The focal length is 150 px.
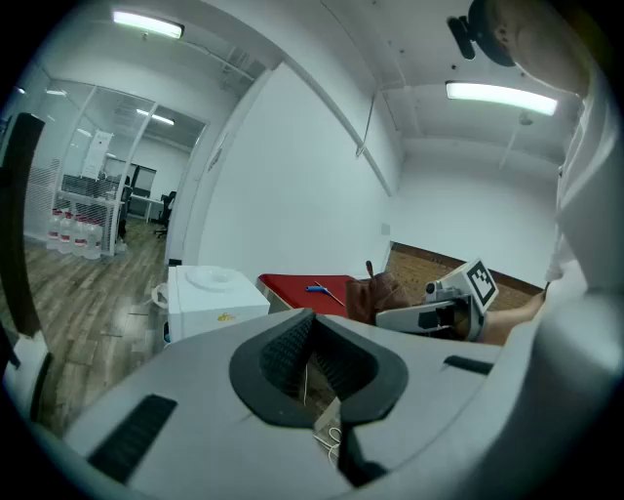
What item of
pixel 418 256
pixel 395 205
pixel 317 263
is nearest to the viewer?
pixel 317 263

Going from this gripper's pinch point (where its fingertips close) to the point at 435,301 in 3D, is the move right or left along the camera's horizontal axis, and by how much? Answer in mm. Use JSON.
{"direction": "right", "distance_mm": 175}

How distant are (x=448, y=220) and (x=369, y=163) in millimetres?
1510

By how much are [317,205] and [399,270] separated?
1.940m

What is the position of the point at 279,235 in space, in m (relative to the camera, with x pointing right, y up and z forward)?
(-0.220, 0.065, 0.963)

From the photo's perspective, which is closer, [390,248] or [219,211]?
[219,211]

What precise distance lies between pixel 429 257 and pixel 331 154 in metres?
2.099

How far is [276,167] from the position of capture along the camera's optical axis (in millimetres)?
814

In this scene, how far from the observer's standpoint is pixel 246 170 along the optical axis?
697mm

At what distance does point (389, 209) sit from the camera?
2.334 meters

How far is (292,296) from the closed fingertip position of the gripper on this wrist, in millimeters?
715

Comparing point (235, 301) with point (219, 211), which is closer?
point (235, 301)

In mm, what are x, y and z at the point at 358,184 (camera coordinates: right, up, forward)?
(494, 664, 1487)

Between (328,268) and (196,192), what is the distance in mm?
2099

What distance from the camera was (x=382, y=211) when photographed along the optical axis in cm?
214.3

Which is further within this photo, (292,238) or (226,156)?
(292,238)

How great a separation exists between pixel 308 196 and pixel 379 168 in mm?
1228

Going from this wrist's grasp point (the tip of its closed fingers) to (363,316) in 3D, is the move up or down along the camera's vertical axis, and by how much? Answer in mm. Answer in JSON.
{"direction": "down", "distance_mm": 32}

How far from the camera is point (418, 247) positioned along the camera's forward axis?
200.8 centimetres

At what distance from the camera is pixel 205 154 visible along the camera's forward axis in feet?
5.890

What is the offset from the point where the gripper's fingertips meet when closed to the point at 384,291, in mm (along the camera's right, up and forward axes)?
(78, -1, 52)

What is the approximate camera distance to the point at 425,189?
1.994m

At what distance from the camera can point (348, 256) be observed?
1.701 meters

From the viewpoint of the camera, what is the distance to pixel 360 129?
1.191 m

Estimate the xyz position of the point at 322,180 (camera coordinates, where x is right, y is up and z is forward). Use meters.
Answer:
(0.077, 0.516, 1.106)

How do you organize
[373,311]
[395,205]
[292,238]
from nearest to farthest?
[373,311], [292,238], [395,205]

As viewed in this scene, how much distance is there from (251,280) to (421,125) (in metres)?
3.047
